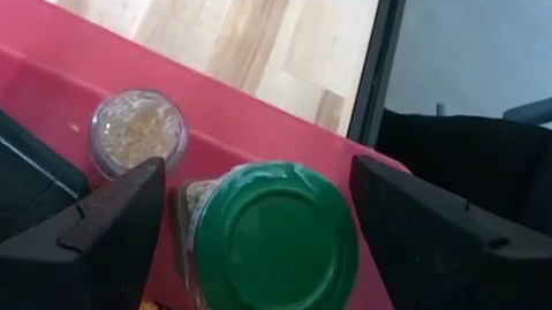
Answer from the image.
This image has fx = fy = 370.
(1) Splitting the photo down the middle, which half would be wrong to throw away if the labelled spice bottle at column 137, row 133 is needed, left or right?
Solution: left
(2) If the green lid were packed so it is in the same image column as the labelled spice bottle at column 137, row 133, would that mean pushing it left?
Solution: yes
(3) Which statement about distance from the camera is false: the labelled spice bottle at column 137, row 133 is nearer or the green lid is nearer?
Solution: the labelled spice bottle is nearer
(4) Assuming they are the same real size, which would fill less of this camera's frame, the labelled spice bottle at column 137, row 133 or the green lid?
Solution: the labelled spice bottle
